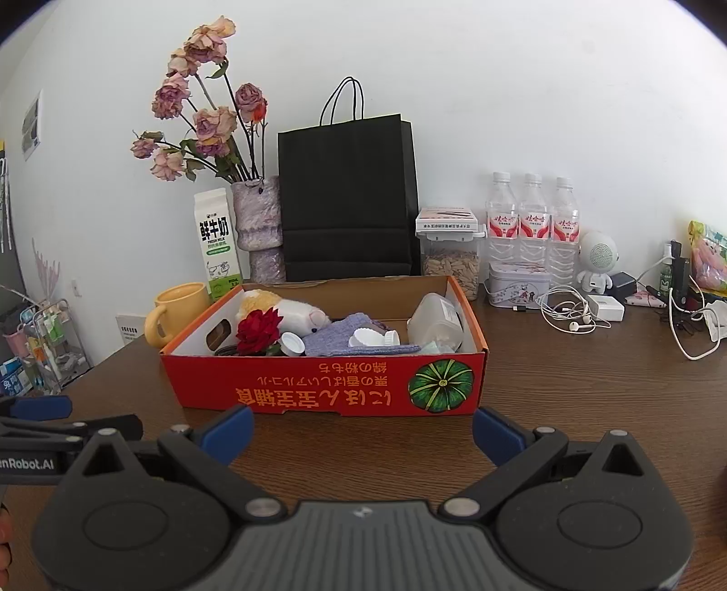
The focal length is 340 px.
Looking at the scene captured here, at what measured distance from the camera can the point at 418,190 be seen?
62.5cm

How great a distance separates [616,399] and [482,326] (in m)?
0.23

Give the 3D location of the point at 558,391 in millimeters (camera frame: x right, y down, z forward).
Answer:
(212, 69, 322)

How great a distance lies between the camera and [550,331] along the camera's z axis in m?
0.45

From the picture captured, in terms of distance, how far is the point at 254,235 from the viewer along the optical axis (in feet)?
2.11

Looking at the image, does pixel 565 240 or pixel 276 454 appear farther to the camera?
pixel 565 240

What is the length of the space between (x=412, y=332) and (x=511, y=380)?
0.13m

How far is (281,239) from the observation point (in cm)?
65.5

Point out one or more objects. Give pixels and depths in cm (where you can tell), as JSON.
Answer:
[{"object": "seed jar", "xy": [450, 255], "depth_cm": 55.1}, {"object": "plush toy", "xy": [291, 312], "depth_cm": 40.5}, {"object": "purple cloth", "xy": [336, 341]}, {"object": "black paper bag", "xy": [348, 200], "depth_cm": 57.3}, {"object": "milk carton", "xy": [218, 243], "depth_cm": 63.0}, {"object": "clear plastic container", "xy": [436, 323]}]

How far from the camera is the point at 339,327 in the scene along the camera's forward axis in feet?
1.33

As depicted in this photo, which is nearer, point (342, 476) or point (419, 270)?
point (342, 476)

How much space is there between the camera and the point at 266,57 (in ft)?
1.87

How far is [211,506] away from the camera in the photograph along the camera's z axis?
0.170 feet

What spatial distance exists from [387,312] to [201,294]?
29.9 cm

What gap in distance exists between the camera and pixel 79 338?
1363mm

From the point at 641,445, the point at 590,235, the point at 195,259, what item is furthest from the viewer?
the point at 195,259

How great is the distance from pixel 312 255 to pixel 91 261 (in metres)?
1.17

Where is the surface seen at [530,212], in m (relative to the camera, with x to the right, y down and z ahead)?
(0.301, -0.210, 0.535)
